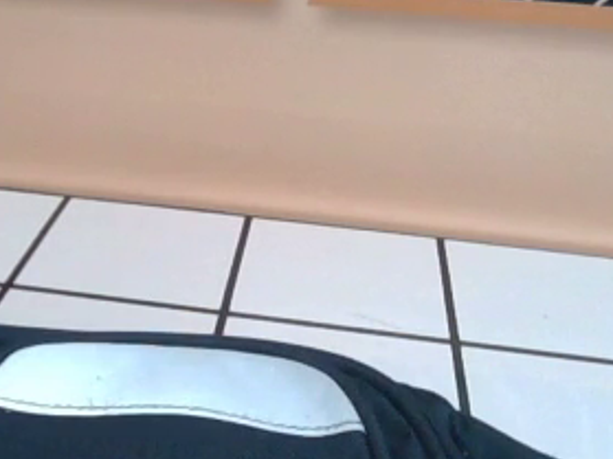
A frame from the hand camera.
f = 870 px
In this image, which is closer: point (458, 435) or point (330, 233)?
Answer:
point (458, 435)
Distance of point (504, 301) from the lens, in mm?
Answer:
about 417 millimeters
What's the depth of point (409, 444) in this frame, in mm?
Answer:
about 244 millimeters
Depth reading at point (288, 299), in mm?
Answer:
about 398 millimeters
How far does the camera sit from point (236, 200), in mm?
Answer:
about 501 millimeters
Say the depth of point (297, 429). (Unit: mm)
Answer:
about 236 millimeters
